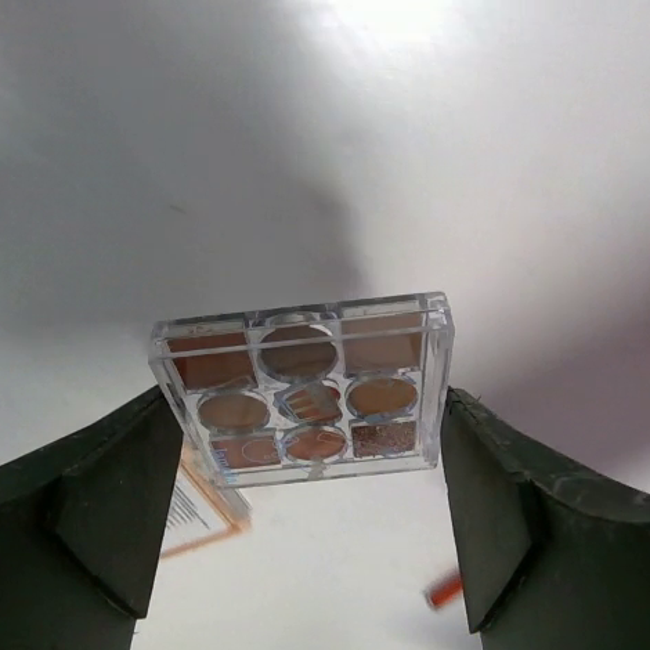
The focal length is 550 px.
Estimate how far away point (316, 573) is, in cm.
31.0
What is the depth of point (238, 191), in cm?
15.1
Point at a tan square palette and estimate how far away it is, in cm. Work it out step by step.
Position in the image: (309, 393)
Edges: (173, 407), (446, 378)
Span in pixels = sqrt((446 - 173)^2 + (407 - 378)^2) = 275 px
Actual span: about 6.7 cm
Depth = focal length * actual span / span in pixels = 550 * 6.7 / 275 = 13.4 cm
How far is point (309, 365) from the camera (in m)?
0.125
